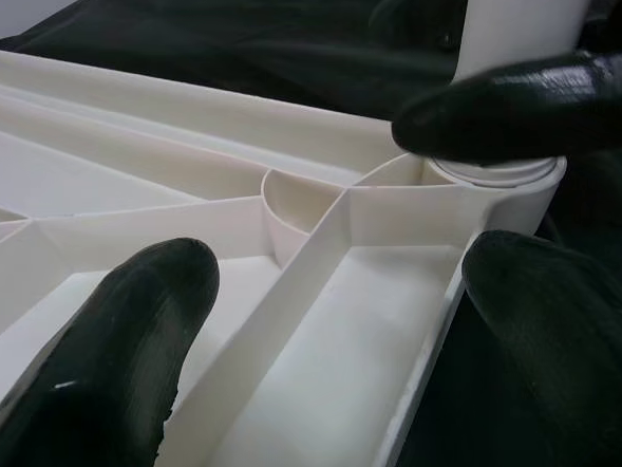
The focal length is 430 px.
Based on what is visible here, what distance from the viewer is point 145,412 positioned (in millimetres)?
65

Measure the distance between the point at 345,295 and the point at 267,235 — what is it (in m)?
0.045

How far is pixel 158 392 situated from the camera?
0.227 ft

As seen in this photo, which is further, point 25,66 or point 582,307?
point 25,66

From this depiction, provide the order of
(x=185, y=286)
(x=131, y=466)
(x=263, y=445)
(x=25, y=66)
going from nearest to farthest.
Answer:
1. (x=131, y=466)
2. (x=185, y=286)
3. (x=263, y=445)
4. (x=25, y=66)

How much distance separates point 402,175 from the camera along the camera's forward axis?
0.183 m

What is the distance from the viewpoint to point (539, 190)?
0.483ft

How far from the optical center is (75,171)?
263 millimetres

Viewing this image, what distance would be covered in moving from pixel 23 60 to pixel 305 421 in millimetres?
355

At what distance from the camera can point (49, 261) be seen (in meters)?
0.187

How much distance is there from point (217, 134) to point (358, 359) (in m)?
0.165

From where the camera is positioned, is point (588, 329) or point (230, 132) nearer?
point (588, 329)

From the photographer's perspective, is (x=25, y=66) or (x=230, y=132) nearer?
(x=230, y=132)

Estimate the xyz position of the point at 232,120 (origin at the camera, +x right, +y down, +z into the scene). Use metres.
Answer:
(-0.044, -0.064, 0.242)

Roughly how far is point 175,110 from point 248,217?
12.2 cm

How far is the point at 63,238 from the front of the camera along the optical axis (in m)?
0.187

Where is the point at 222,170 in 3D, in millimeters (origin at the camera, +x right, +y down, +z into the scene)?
(-44, -32, 215)

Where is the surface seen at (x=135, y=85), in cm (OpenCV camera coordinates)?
(-11.2, -9.5, 27.1)

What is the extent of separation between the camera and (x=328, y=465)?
0.115 metres

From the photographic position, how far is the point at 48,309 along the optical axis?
0.591 ft

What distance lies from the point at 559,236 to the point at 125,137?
232mm

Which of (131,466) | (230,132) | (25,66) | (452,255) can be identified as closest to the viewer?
(131,466)

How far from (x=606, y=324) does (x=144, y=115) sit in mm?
278
